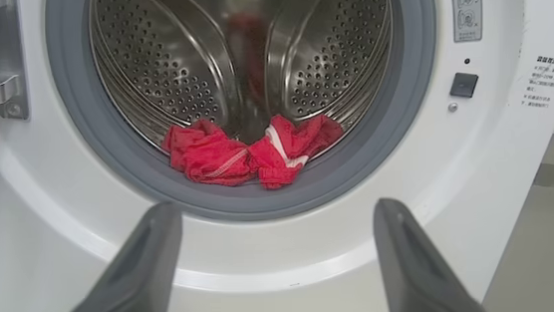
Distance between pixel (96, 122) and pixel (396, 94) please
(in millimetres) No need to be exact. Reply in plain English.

Somewhere around 265 mm.

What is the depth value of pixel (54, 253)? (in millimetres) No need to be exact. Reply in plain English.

It's about 461 mm away.

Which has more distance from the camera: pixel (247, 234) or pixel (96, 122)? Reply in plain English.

pixel (247, 234)

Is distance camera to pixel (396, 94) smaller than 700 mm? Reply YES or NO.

YES

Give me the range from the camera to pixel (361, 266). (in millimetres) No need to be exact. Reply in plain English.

Looks like 490 mm.

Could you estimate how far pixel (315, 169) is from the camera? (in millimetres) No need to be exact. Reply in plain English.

Estimated at 493 mm.

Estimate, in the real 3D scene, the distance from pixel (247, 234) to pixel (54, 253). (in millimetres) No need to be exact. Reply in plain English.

185 mm

